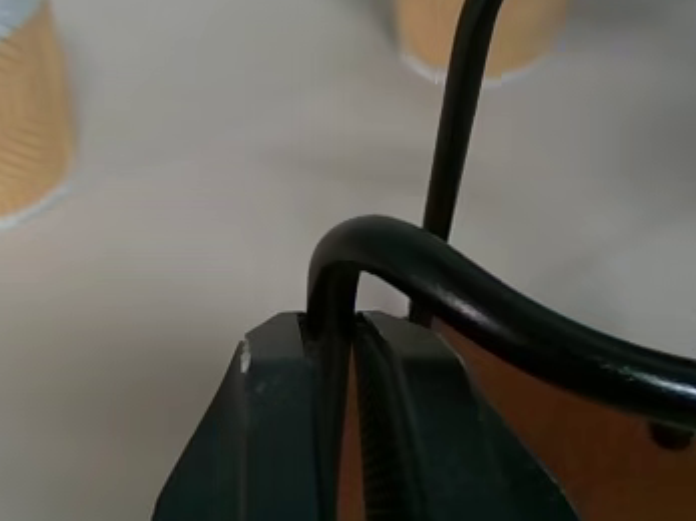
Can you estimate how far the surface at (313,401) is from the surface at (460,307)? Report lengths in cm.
approx. 1.6 cm
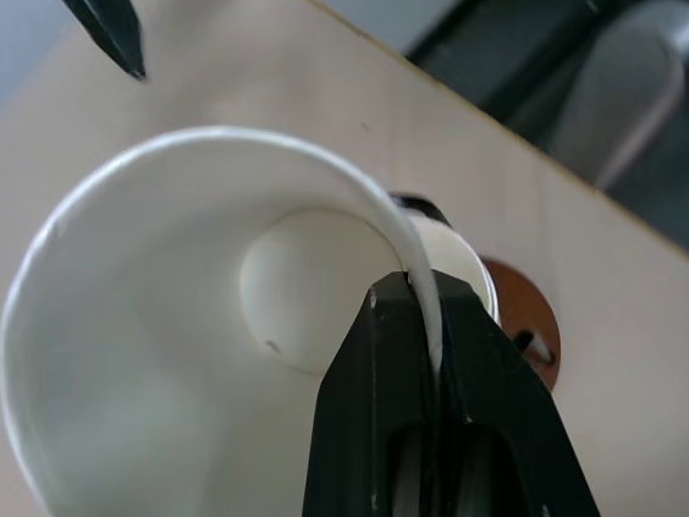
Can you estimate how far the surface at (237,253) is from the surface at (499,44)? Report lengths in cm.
approx. 90.1 cm
